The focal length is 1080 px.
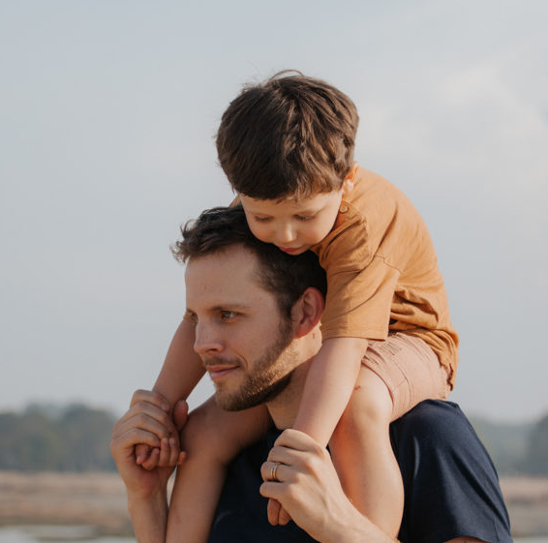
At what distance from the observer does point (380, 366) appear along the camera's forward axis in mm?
2363

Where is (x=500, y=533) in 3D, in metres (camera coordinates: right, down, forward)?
(0.47, 0.55, 2.22)

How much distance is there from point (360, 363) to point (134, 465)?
65 centimetres

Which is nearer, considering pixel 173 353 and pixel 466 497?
pixel 466 497

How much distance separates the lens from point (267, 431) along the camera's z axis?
2619mm

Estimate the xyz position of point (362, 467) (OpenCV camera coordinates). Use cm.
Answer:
(18, 41, 222)

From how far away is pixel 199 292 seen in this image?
244cm

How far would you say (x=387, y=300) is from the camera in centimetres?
239

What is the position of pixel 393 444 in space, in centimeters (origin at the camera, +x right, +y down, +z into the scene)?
(26, 38, 235)

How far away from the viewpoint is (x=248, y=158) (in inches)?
91.3

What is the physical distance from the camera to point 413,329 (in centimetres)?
261

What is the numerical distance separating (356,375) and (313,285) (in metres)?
0.32

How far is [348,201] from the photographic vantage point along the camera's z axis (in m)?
2.46

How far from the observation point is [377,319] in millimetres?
2338

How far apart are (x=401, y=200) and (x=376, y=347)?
396 mm

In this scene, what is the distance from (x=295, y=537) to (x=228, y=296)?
55 centimetres

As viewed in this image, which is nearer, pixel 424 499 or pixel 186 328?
pixel 424 499

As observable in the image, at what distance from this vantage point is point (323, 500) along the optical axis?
2.08 metres

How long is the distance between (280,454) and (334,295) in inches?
15.7

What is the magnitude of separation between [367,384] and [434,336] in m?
0.38
